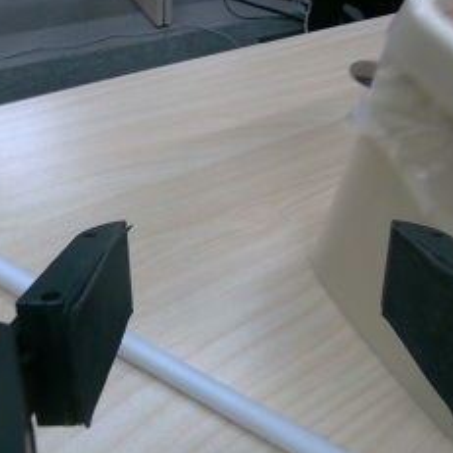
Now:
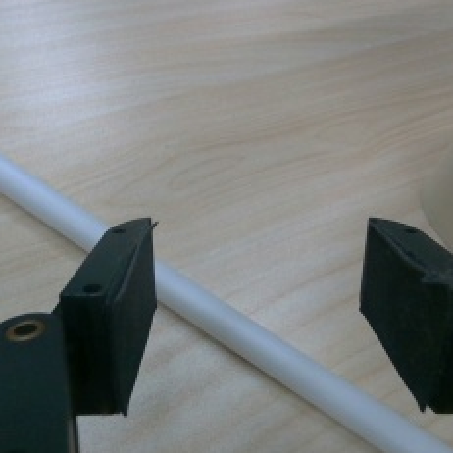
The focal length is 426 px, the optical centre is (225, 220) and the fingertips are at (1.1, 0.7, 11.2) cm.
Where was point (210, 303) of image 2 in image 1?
[156, 352]
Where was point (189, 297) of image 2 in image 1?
[140, 349]
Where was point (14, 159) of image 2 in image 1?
[2, 254]
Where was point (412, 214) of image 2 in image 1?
[305, 273]
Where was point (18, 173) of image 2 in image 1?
[6, 265]
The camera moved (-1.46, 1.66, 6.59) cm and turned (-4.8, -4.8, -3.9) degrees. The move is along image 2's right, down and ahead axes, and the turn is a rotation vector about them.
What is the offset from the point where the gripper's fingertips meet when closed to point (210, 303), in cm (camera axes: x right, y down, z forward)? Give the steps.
Match in image 1: (156, 352)
Lens distortion: small
With the camera's turn undone = (156, 352) rotated by (4.8, 4.8, 3.9) degrees = (186, 309)
Parallax in x = 186 - 210 = -24 px
Pixels from centre = 186 - 225 = -39 px
Depth = (focal length · move right - pixels from centre · move ahead) / parallax = (426 · (-1.46) - (-39) · 6.59) / (-24) = (-621.96 - (-257.01)) / (-24) = -364.95 / (-24) = 15.2 cm
Right of the camera = (x - centre x) · depth / focal length = (210 - 225) · 15.2 / 426 = -0.5 cm
Down from the camera = (y - centre y) · depth / focal length = (303 - 220) · 15.2 / 426 = 3.0 cm
Offset = (right, down, depth) - fingertips = (-0.5, 3.0, 15.2) - (1.1, 0.7, 11.2) = (-1.6, 2.3, 4.0) cm
Is that point where the fingertips would close? no
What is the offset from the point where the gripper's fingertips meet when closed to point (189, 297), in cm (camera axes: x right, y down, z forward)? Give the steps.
Match in image 1: (140, 349)
Lens distortion: small
With the camera's turn undone = (140, 349) rotated by (4.8, 4.8, 3.9) degrees = (171, 305)
Parallax in x = 171 - 189 = -18 px
Pixels from centre = 171 - 225 = -54 px
Depth = (focal length · move right - pixels from centre · move ahead) / parallax = (426 · (-1.46) - (-54) · 6.59) / (-18) = (-621.96 - (-355.86)) / (-18) = -266.1 / (-18) = 14.8 cm
Right of the camera = (x - centre x) · depth / focal length = (189 - 225) · 14.8 / 426 = -1.3 cm
Down from the camera = (y - centre y) · depth / focal length = (297 - 220) · 14.8 / 426 = 2.7 cm
Offset = (right, down, depth) - fingertips = (-1.3, 2.7, 14.8) - (1.1, 0.7, 11.2) = (-2.4, 2.0, 3.6) cm
Is that point where the fingertips would close? no
